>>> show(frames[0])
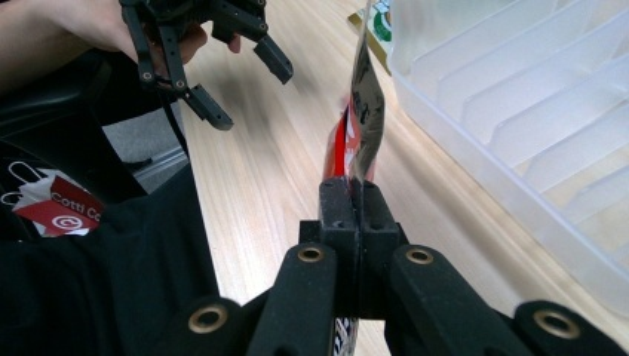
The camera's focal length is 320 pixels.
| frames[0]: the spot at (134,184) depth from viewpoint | 505 millimeters |
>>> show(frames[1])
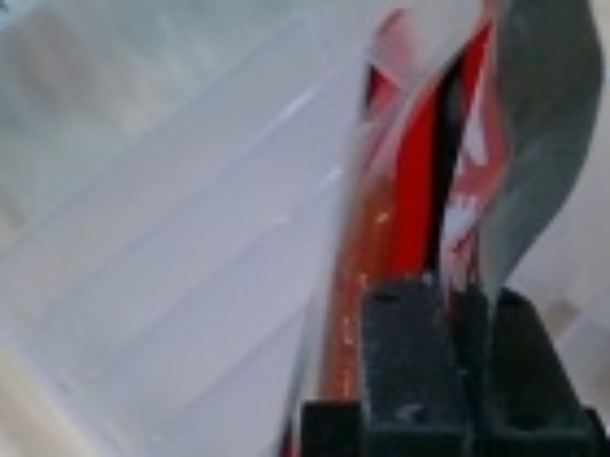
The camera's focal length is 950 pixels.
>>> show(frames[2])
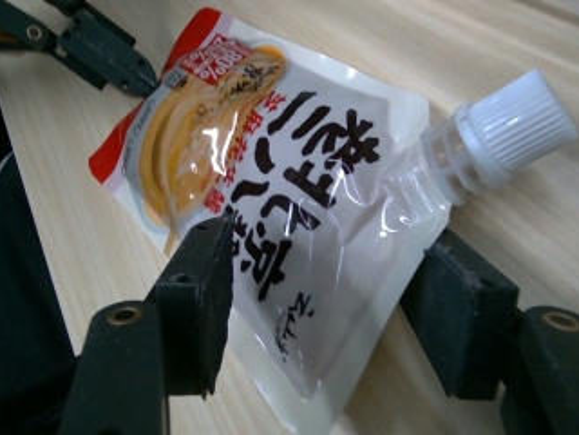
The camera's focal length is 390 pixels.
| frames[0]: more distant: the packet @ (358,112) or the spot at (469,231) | The spot at (469,231) |
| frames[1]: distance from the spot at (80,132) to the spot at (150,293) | 60 millimeters |
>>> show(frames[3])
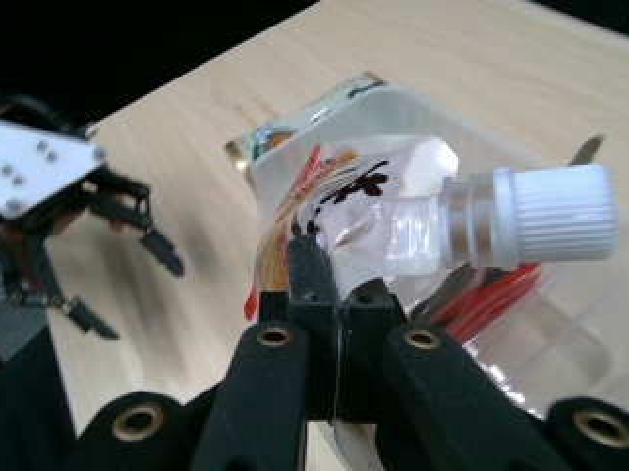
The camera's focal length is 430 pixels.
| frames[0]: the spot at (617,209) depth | 188 millimeters |
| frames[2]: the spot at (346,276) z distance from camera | 106 millimeters |
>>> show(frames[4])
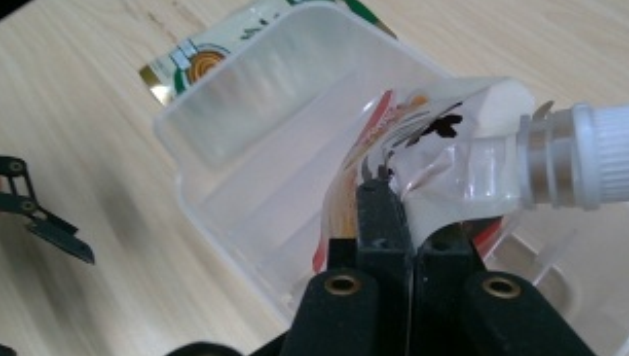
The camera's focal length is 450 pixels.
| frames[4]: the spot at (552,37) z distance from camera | 324 millimeters |
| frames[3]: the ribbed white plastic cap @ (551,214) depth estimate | 85 millimeters |
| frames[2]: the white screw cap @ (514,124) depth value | 87 millimeters |
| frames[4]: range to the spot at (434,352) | 75 millimeters |
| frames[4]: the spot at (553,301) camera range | 248 millimeters |
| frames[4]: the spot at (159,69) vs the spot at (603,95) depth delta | 85 millimeters |
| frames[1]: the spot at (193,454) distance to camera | 271 millimeters |
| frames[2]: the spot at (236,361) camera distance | 126 millimeters |
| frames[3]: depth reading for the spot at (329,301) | 77 millimeters |
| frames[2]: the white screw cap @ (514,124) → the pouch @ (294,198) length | 57 millimeters |
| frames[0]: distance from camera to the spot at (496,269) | 194 millimeters |
